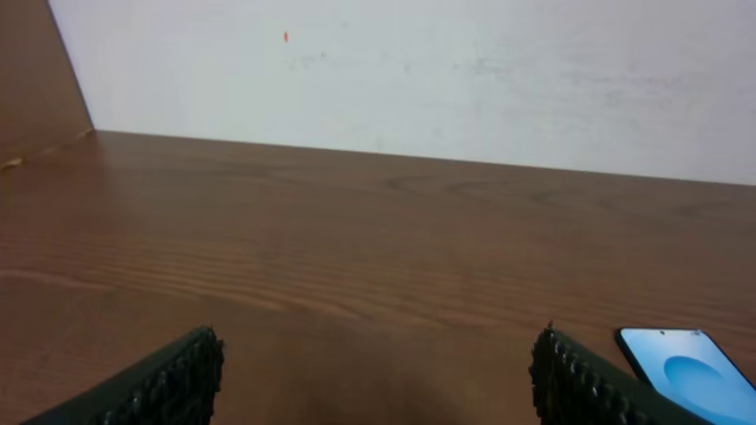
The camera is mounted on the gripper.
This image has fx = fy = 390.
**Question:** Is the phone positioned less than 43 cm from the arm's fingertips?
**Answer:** yes

